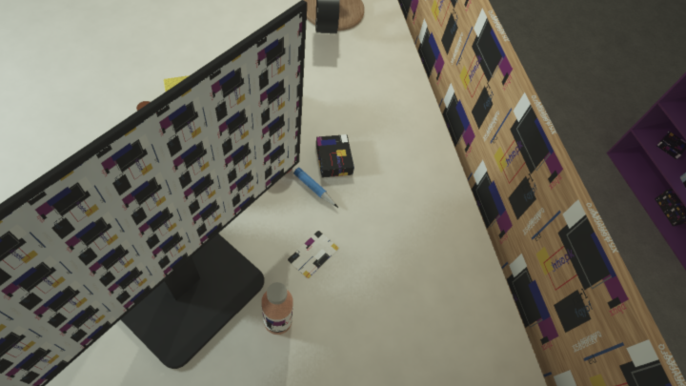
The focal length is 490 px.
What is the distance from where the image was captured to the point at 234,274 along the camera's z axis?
0.870 m

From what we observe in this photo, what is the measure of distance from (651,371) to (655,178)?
1.696 metres

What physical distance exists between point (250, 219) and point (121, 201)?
418 mm

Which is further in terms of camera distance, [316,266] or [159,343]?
[316,266]

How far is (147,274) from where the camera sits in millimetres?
673

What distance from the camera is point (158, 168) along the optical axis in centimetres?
54.5

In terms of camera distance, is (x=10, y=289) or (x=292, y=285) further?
(x=292, y=285)

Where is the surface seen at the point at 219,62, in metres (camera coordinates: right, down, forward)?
(-0.130, -0.138, 0.518)

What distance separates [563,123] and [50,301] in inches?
83.30

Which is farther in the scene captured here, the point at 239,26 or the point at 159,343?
the point at 239,26

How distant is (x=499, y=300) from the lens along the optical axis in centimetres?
90.9

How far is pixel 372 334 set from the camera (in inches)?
33.55

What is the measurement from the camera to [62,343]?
1.998 feet

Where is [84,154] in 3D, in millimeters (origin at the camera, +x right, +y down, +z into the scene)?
(-236, -35, 444)

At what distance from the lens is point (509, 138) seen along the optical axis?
2.943 feet

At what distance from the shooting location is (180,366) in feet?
2.569

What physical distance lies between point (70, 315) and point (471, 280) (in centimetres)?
66.3

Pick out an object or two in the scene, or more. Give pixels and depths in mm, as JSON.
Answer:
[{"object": "card", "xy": [312, 253], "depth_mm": 916}, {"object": "bottle", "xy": [277, 309], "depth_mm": 734}, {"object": "box", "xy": [334, 155], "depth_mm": 1001}, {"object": "monitor", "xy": [115, 233], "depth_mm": 556}]
